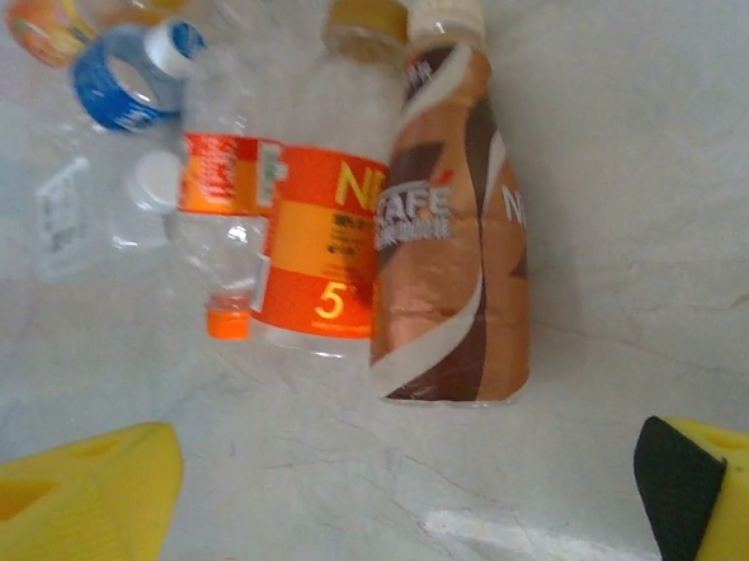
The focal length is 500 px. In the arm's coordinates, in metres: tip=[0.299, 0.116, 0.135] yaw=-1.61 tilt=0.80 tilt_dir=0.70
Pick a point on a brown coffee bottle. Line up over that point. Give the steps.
Brown coffee bottle: pixel (451, 232)
Where the gripper would land: (586, 373)
Offset right in the image ≈ -0.026 m
Offset up in the image ≈ 0.051 m
Image right, in the arm's axes = (cos(yaw), sin(yaw)) = (cos(-1.61), sin(-1.61)) = (-0.039, -0.999)
Image up, in the arm's axes = (-sin(yaw), cos(yaw)) = (0.999, -0.039)
Move = offset right × image right + offset up × image up = -0.026 × (-0.039, -0.999) + 0.051 × (0.999, -0.039) = (0.052, 0.024) m
Target = tip + move = (0.299, 0.116) + (0.052, 0.024) = (0.351, 0.140) m
Length of the move = √(0.052² + 0.024²) = 0.057 m
Lined up before moving (within 0.02 m)? 0.057 ≥ 0.02, so no
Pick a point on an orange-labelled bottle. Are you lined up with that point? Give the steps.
Orange-labelled bottle: pixel (319, 250)
Where the gripper would land: (586, 373)
Offset right in the image ≈ -0.087 m
Offset up in the image ≈ 0.049 m
Image right, in the arm's axes = (cos(yaw), sin(yaw)) = (cos(-1.61), sin(-1.61)) = (-0.039, -0.999)
Image up, in the arm's axes = (-sin(yaw), cos(yaw)) = (0.999, -0.039)
Move = offset right × image right + offset up × image up = -0.087 × (-0.039, -0.999) + 0.049 × (0.999, -0.039) = (0.052, 0.085) m
Target = tip + move = (0.299, 0.116) + (0.052, 0.085) = (0.351, 0.201) m
Length of the move = √(0.052² + 0.085²) = 0.100 m
Lined up (within 0.02 m)? 0.100 ≥ 0.02, so no
